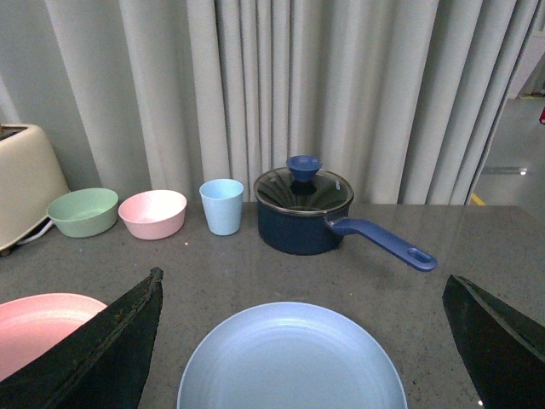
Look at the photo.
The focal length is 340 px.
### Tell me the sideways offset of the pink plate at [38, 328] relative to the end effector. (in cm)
Probably 29.2 centimeters to the left.

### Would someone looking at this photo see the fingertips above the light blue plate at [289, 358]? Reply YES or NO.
YES.

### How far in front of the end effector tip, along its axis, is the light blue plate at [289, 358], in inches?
Approx. 6.7 inches.

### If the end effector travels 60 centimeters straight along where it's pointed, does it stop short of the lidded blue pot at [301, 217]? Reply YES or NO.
NO

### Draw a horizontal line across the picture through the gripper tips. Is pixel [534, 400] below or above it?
Pixel [534, 400] appears below the gripper tips in the picture.

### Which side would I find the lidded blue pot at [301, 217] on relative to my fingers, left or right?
Right, I think.

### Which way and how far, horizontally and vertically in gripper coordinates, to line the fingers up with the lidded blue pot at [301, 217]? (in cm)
Move the gripper 3.4 centimeters to the right and 20.0 centimeters down.

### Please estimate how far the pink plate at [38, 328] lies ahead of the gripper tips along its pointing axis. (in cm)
Around 20.2 centimeters to go.

